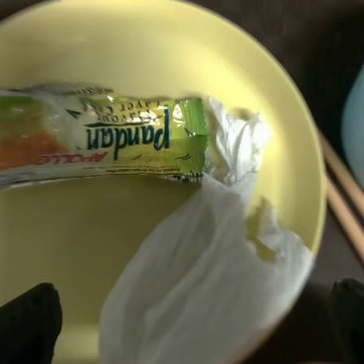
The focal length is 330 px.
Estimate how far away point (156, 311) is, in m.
0.119
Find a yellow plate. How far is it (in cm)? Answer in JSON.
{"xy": [101, 223], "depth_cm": 15.9}
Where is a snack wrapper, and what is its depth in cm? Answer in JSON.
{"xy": [51, 146], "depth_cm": 15.3}
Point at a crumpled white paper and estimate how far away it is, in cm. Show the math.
Location: (211, 254)
Edge pixels: (156, 227), (296, 298)
Apparent span = √((296 - 156)² + (298 - 227)²) = 157 px
Physical span ≈ 6.3 cm
Distance = focal length × physical span / apparent span = 330 × 6.3 / 157 = 13.2 cm
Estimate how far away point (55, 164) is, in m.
0.153
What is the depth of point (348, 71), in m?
0.187
